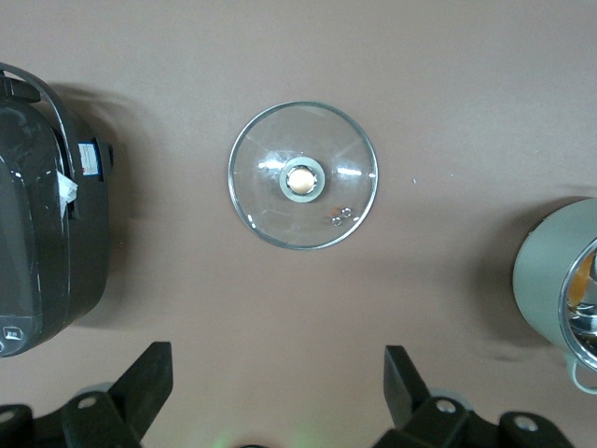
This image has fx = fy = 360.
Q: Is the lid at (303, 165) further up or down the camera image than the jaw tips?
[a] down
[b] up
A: [b]
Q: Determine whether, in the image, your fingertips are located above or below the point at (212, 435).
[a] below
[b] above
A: [b]
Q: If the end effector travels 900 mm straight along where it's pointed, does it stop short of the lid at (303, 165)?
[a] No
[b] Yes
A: [a]
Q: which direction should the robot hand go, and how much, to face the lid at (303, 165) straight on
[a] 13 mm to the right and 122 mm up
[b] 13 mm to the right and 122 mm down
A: [a]
